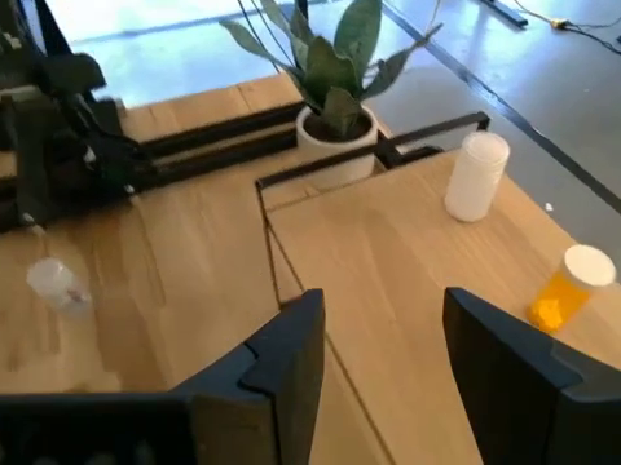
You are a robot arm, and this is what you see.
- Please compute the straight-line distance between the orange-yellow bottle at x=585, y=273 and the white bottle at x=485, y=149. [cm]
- About 10.4 centimetres
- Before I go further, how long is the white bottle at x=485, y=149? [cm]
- About 6.6 centimetres
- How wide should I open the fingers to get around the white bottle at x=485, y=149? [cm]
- About 3.1 centimetres
